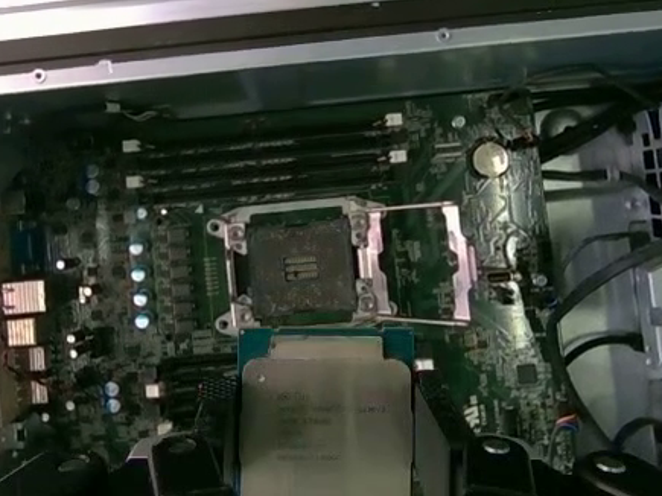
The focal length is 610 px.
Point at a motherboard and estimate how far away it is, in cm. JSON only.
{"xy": [165, 235], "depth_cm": 34.8}
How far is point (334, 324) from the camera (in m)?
0.342
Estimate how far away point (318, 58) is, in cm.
20.3
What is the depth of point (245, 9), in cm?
37.4
